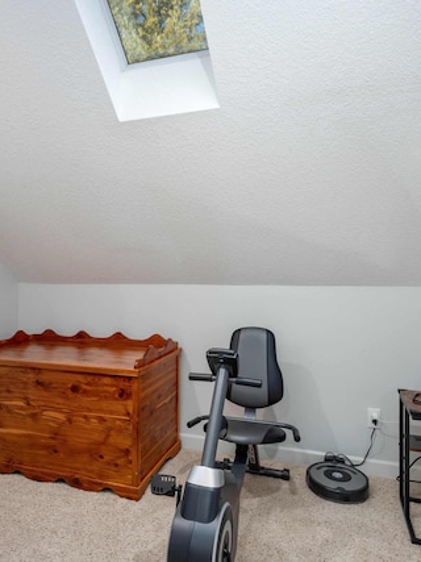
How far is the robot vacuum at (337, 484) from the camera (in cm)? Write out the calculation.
Opposite edges: (305, 476), (369, 488)
Real size: about 37.7 cm
Size in the image = sqrt((369 - 305)^2 + (488 - 476)^2) = 65 px
Focal length: about 410 px
Distance from the camera = focal length * real size / size in the image = 410 * 37.7 / 65 = 237.8 cm
